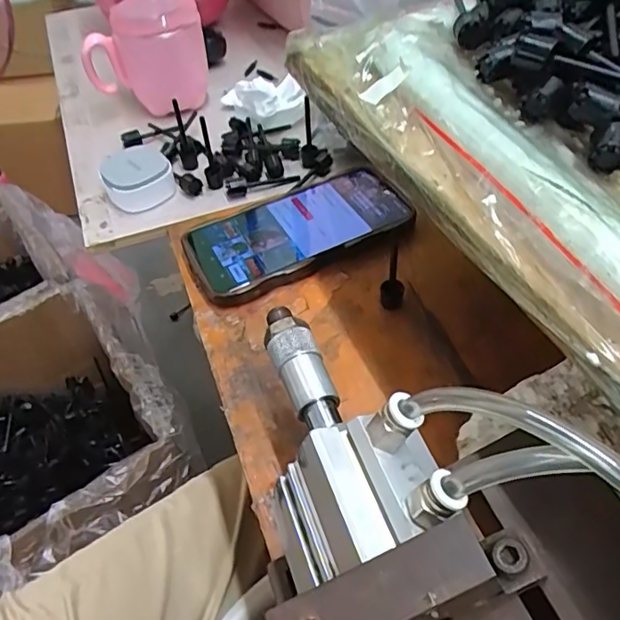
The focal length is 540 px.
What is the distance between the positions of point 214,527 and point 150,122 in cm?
36.8

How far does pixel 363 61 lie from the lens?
0.29 metres

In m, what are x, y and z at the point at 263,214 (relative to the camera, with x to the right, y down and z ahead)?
(-0.036, -0.073, 0.415)

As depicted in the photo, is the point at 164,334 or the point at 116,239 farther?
the point at 164,334

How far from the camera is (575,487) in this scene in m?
0.22

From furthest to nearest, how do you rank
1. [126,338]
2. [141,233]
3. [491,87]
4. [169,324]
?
[169,324] > [126,338] > [141,233] > [491,87]

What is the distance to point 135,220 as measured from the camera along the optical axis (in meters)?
0.43

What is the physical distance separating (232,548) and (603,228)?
36.5cm

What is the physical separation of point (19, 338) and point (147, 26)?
0.48 meters

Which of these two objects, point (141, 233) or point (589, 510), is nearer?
point (589, 510)

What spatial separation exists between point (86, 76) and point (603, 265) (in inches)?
21.08

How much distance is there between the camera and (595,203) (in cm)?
19.3

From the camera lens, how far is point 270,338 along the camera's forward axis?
26.8cm

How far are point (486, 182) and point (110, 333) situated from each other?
57.1cm

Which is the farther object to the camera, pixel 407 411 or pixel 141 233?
pixel 141 233

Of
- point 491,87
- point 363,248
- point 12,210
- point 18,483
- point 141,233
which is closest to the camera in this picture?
point 491,87

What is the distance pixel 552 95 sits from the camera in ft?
0.78

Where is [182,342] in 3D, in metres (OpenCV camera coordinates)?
(-0.303, 0.077, 1.289)

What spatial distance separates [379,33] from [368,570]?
261mm

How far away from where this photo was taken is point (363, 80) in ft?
0.93

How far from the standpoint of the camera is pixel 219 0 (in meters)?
0.64

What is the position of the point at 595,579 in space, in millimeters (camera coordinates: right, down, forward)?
(110, 103, 208)

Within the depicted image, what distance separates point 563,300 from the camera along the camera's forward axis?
0.603 ft
